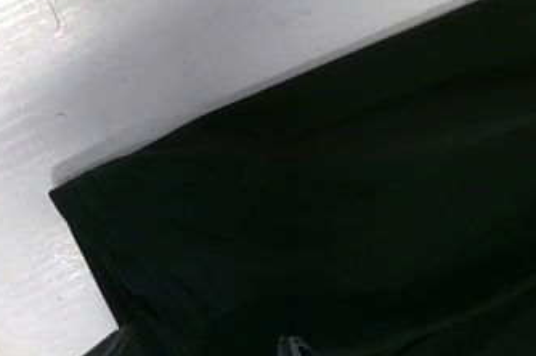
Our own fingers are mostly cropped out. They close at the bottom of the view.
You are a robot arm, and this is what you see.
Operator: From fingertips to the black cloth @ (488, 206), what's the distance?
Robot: 0.145 m
